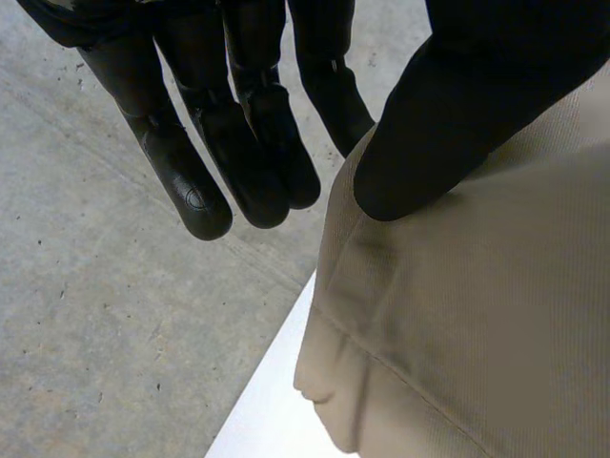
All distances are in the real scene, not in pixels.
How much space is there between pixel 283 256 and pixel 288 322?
0.097 m

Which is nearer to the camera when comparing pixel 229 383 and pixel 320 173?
pixel 229 383

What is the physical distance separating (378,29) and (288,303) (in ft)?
1.726

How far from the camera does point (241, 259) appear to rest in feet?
1.759

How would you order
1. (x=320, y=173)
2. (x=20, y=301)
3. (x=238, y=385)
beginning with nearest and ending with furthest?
1. (x=20, y=301)
2. (x=238, y=385)
3. (x=320, y=173)

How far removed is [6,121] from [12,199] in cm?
9.7

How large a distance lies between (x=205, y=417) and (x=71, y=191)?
0.337 meters

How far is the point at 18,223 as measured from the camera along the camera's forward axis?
0.442m

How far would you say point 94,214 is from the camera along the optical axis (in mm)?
474

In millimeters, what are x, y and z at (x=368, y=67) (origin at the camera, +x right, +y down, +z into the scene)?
(112, -295, 668)

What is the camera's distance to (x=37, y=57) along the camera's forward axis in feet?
1.557

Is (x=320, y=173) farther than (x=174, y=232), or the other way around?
(x=320, y=173)

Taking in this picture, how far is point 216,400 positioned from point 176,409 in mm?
51

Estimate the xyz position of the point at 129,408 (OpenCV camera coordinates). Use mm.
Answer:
(-218, 218, 458)

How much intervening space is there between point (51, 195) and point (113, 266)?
115mm

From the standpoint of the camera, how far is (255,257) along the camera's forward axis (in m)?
0.544

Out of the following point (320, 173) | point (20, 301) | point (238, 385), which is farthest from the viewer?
point (320, 173)

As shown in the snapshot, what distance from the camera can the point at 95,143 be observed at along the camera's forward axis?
48.6 centimetres

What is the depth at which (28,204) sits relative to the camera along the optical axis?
448 millimetres

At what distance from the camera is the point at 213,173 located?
1.773ft

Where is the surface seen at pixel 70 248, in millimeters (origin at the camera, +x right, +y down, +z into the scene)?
(-291, 20, 459)

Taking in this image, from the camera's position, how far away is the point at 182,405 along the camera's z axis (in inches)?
18.93
